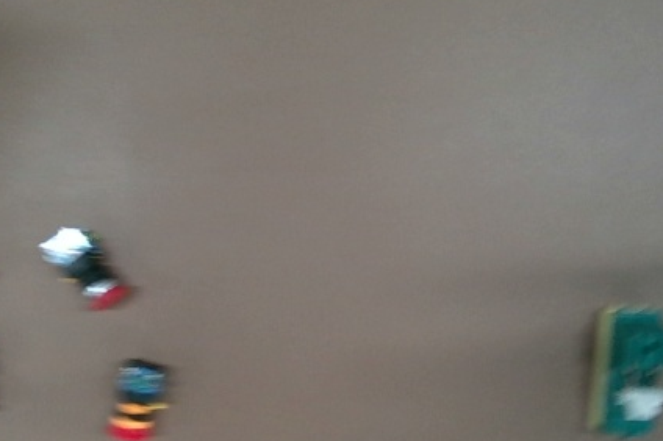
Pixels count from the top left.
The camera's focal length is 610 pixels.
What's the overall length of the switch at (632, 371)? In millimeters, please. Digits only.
128

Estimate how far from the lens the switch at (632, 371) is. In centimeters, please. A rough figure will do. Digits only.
56

